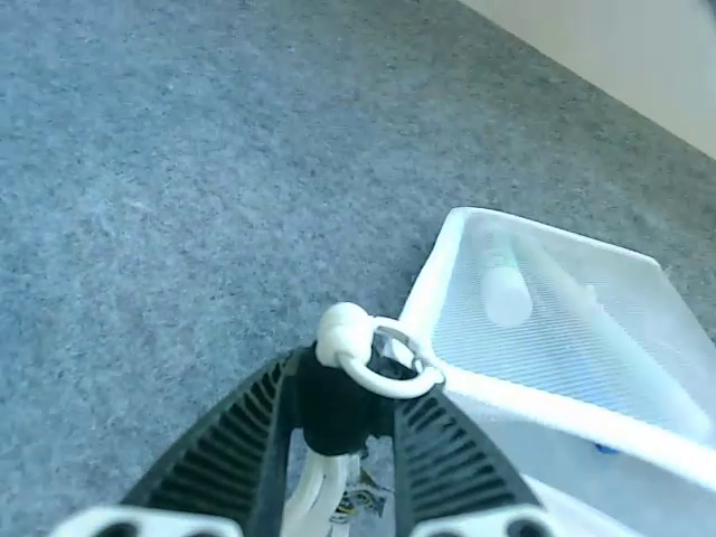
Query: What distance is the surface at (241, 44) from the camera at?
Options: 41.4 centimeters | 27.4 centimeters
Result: 41.4 centimeters
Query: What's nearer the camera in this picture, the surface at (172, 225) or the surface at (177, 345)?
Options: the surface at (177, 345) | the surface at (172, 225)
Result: the surface at (177, 345)
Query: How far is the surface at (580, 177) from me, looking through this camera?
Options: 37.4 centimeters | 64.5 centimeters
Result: 37.4 centimeters
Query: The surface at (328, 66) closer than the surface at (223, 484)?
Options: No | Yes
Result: No
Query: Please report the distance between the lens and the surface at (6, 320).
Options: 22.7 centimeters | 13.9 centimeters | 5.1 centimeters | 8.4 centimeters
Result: 22.7 centimeters
